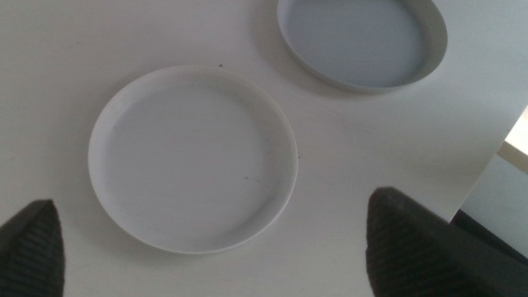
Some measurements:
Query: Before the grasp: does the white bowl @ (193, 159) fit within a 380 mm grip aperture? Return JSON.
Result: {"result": true}
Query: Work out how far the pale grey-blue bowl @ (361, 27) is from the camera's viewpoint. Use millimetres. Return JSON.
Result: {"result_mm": 595}
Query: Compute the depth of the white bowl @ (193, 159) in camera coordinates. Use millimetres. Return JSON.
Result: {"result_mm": 478}
